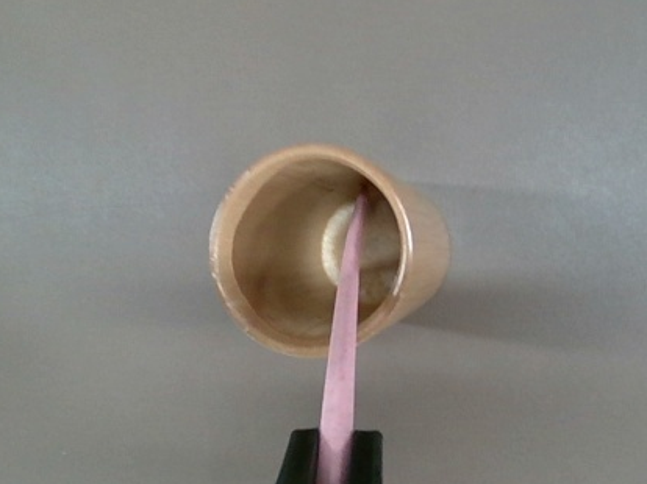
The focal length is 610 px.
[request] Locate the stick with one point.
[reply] (343, 353)
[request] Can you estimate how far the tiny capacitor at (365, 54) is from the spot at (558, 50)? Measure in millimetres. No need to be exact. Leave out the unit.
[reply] no tiny capacitor in view
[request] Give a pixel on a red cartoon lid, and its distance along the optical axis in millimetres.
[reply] can't see any red cartoon lid
